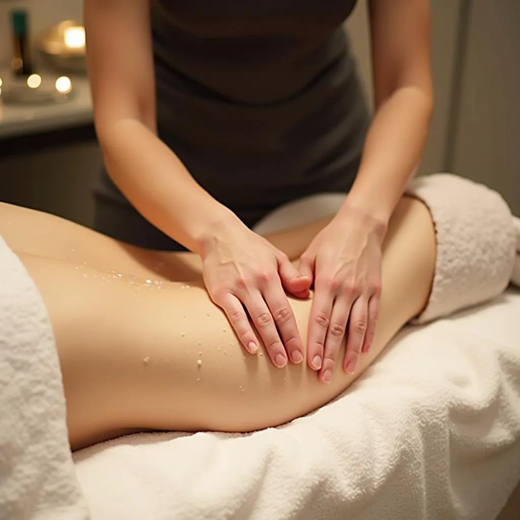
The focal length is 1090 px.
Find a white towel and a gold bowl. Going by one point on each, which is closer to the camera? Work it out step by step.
White towel: pixel (466, 242), depth ≈ 115.1 cm
Gold bowl: pixel (64, 47), depth ≈ 190.6 cm
Depths: 115.1 < 190.6
Answer: white towel
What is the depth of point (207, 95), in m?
1.335
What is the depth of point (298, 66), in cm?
133.1
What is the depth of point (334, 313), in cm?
104.3
